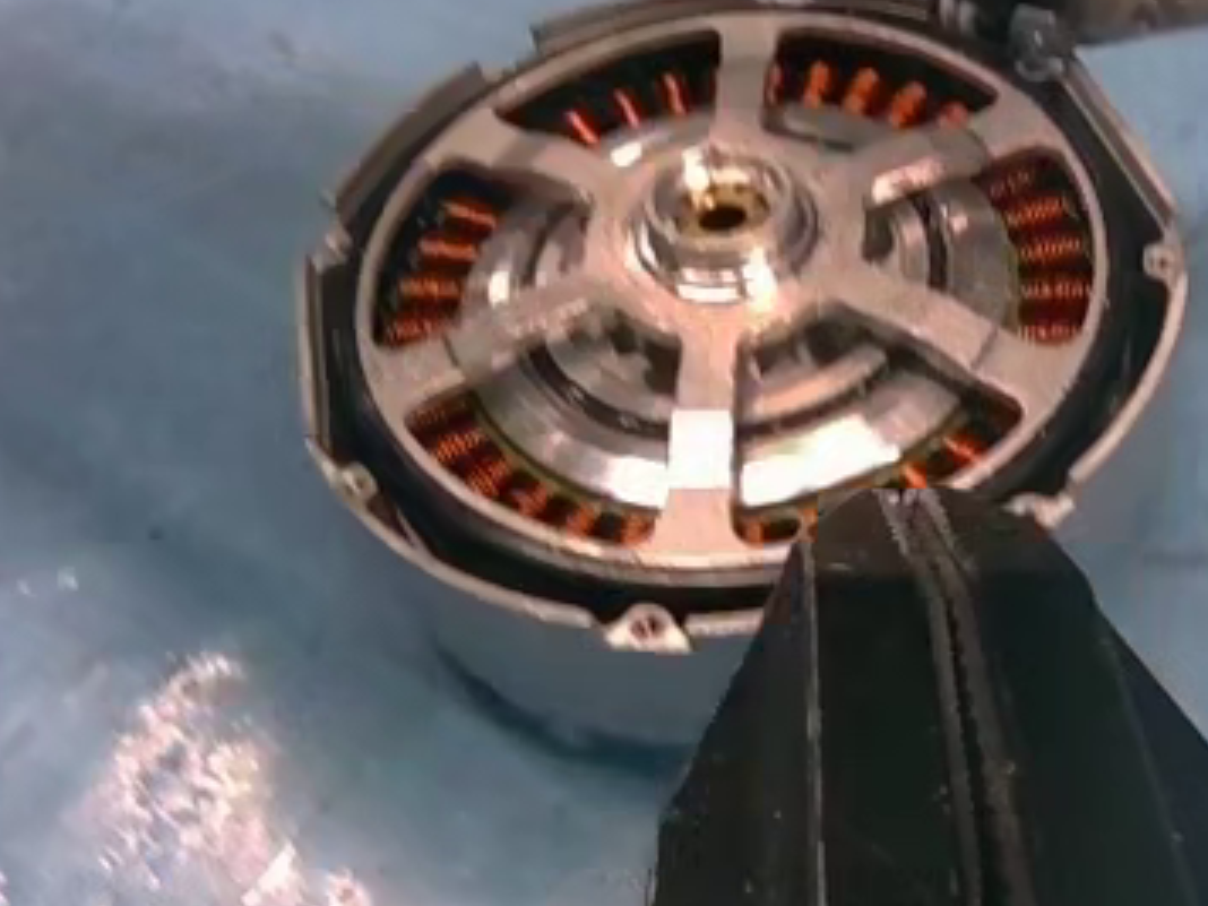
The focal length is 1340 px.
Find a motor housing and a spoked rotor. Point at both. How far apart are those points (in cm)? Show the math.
Motor housing: at (734, 330), depth ~ 13.7 cm
Spoked rotor: at (714, 246), depth ~ 14.1 cm
Difference in the image plane ~ 0.9 cm
Depth difference = 14.1 - 13.7 = 0.4 cm
Total distance = sqrt(difference in the image plane**2 + depth difference**2) = sqrt(0.9**2 + 0.4**2) = 1.0 cm
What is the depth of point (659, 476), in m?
0.13
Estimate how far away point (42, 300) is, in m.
0.19
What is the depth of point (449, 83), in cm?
16.2
